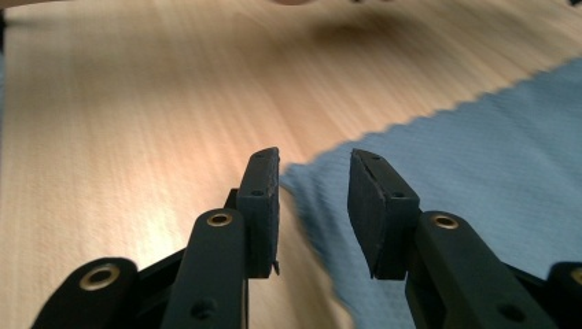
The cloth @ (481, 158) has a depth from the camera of 13.9 cm.
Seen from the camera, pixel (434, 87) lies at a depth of 16.3 cm.
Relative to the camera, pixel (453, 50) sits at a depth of 17.9 cm.
